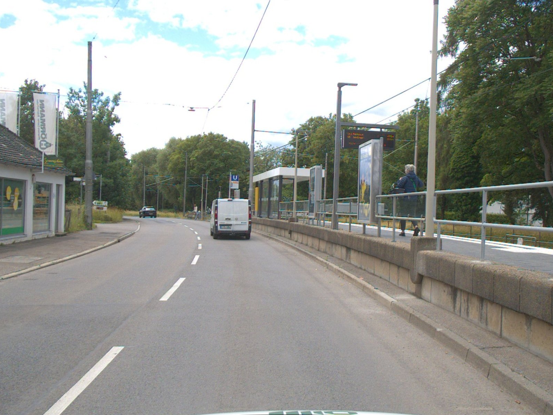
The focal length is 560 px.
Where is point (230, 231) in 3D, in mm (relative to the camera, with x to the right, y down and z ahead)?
(-2233, 1115, 26831)

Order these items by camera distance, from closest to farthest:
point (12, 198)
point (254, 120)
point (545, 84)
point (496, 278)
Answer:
1. point (496, 278)
2. point (12, 198)
3. point (545, 84)
4. point (254, 120)

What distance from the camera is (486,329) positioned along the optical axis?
654 centimetres

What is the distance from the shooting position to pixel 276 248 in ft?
72.3

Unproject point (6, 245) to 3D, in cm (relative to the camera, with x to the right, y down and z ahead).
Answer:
(-881, 117, 1831)

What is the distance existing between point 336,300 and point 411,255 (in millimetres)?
1468

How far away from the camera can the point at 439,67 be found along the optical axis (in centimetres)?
903

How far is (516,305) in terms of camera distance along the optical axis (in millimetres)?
5668

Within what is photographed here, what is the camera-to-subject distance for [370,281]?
36.2 ft

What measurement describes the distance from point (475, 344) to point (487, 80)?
28182 mm

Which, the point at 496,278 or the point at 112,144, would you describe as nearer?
the point at 496,278

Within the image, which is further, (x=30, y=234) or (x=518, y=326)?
(x=30, y=234)

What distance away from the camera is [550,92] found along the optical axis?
25020 mm

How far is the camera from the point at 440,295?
26.8 feet

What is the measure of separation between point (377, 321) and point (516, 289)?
97.4 inches

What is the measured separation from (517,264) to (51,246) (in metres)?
16.6

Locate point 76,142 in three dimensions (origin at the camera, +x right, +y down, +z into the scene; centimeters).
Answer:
(-1902, -590, 5345)

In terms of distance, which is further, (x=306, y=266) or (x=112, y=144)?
(x=112, y=144)

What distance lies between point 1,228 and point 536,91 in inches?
921

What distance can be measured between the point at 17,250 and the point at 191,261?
5708mm

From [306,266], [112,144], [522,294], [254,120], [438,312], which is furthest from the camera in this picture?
[112,144]

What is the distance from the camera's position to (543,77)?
2731 cm

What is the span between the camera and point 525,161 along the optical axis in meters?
45.2
